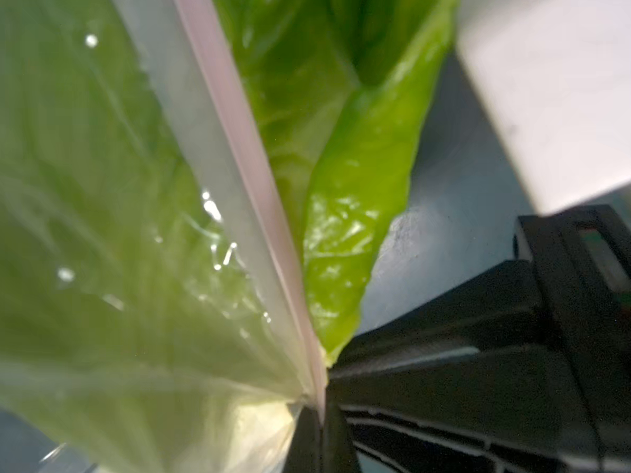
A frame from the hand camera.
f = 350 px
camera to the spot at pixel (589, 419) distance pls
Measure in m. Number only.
0.072

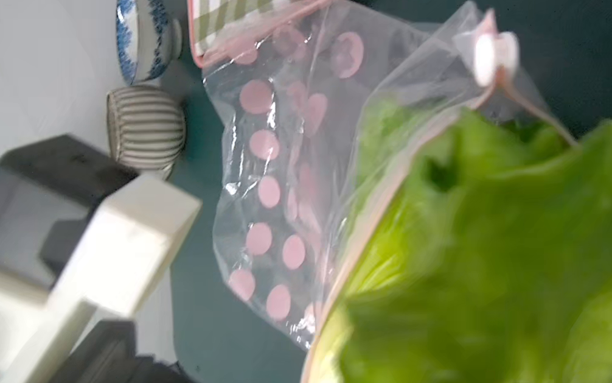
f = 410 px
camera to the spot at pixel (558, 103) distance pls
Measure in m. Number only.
0.163

